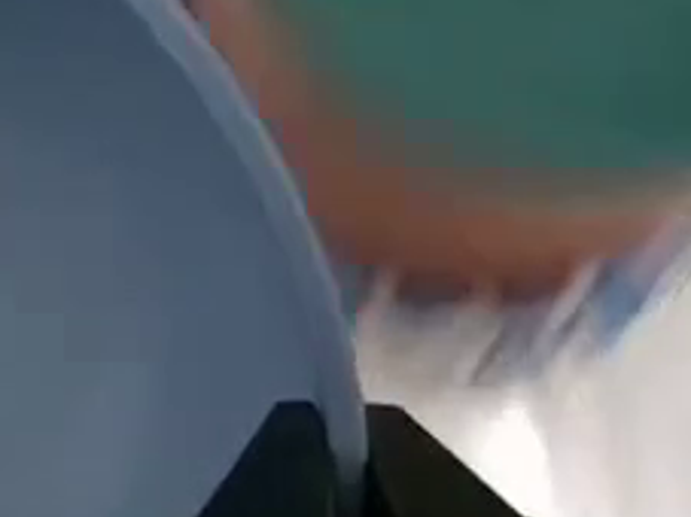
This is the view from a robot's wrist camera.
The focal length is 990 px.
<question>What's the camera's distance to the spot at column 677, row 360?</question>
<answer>0.342 m.</answer>
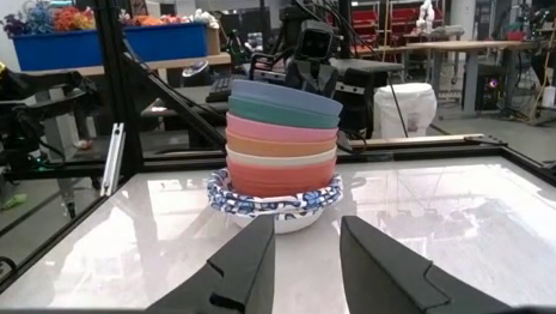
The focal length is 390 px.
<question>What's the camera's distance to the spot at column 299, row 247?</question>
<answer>0.495 m.</answer>
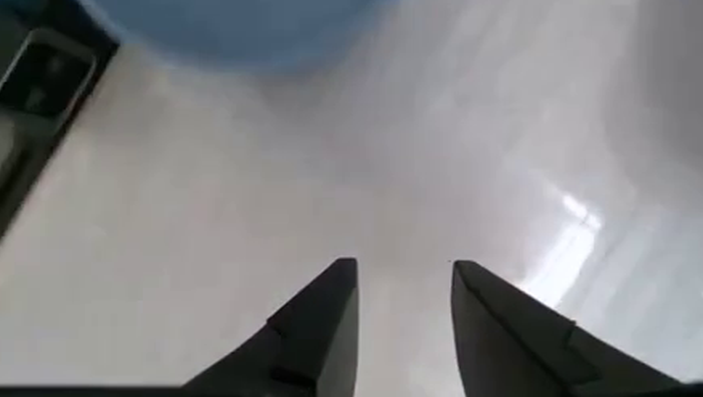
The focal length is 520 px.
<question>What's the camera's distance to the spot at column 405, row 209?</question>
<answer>0.267 m.</answer>
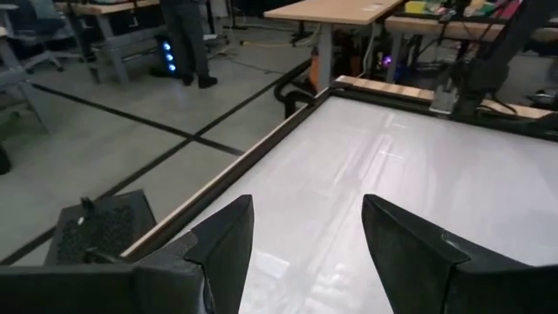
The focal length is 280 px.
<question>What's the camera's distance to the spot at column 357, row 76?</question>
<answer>2.680 m.</answer>
